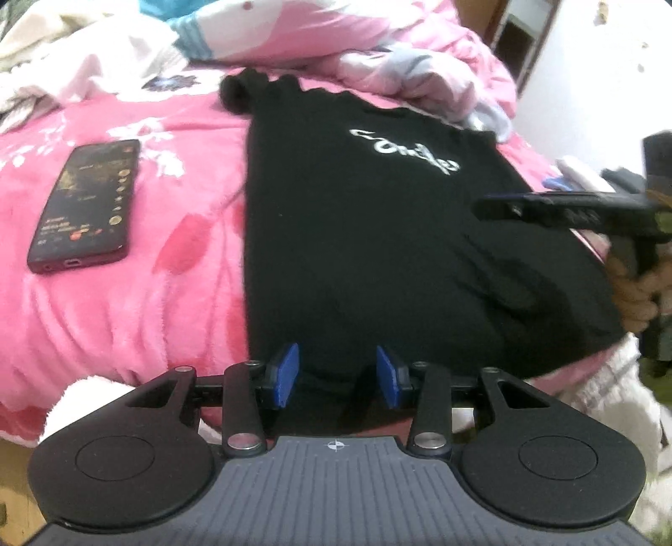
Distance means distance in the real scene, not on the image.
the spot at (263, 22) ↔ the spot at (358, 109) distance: 29.9 centimeters.
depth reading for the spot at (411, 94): 61.1 centimeters.
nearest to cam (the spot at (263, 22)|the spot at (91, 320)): The spot at (91, 320).
